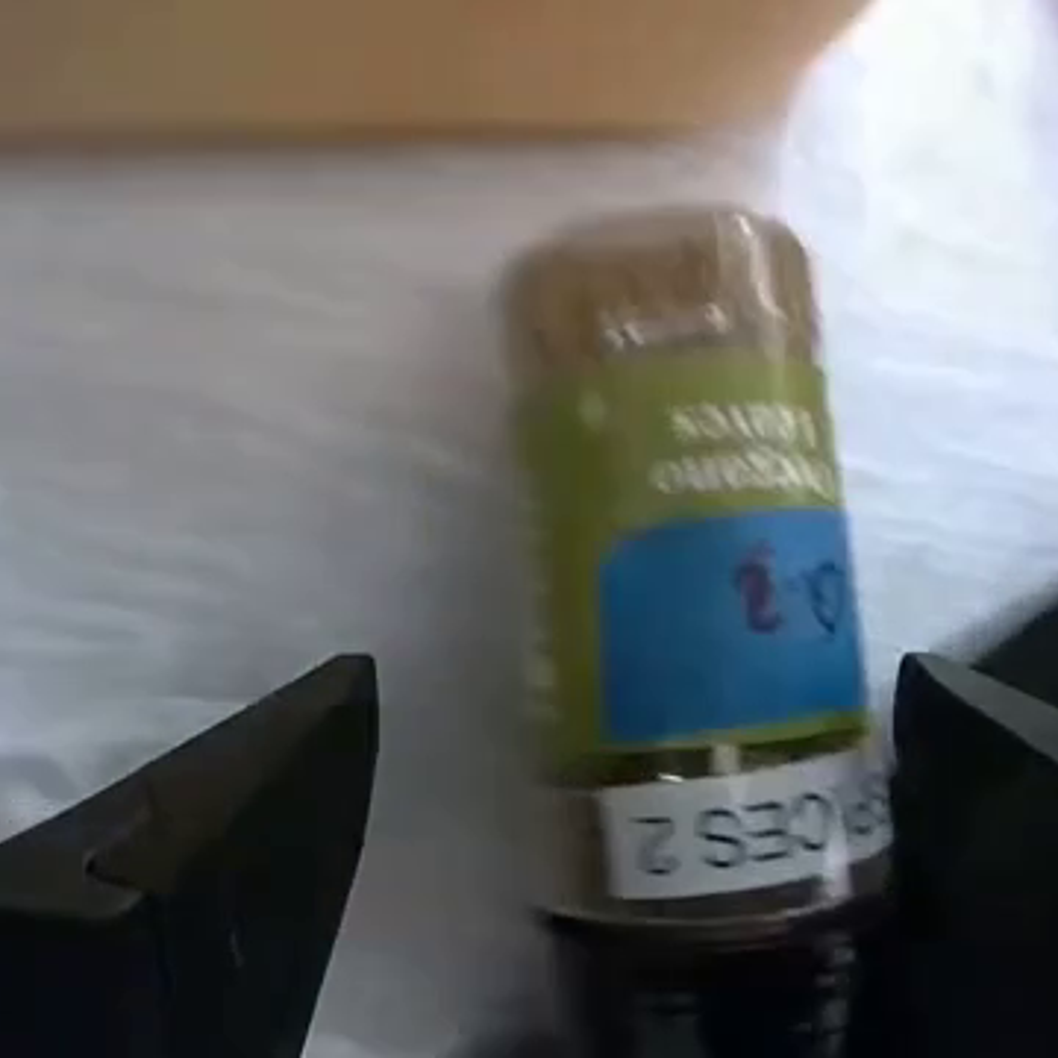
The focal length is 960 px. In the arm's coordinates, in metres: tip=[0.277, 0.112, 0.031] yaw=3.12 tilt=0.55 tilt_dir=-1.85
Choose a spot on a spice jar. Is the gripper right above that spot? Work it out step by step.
Spice jar: at (686, 545)
Spot straight below the gripper: (647, 703)
Offset right in the picture: about 0.005 m
Offset up in the picture: about 0.018 m
Picture right, in the arm's axes = (cos(yaw), sin(yaw)) = (cos(3.12), sin(3.12)) = (-1.000, 0.022)
Picture up, in the arm's axes = (-sin(yaw), cos(yaw)) = (-0.022, -1.000)
Move = offset right * picture right + offset up * picture up = 0.005 * (-1.000, 0.022) + 0.018 * (-0.022, -1.000) = (-0.005, -0.018) m
Goal = tip + move = (0.277, 0.112) + (-0.005, -0.018) = (0.272, 0.094) m
Length of the move = sqrt((-0.005)^2 + (-0.018)^2) = 0.019 m
Lined up (within 0.02 m)? 0.019 < 0.02, so yes
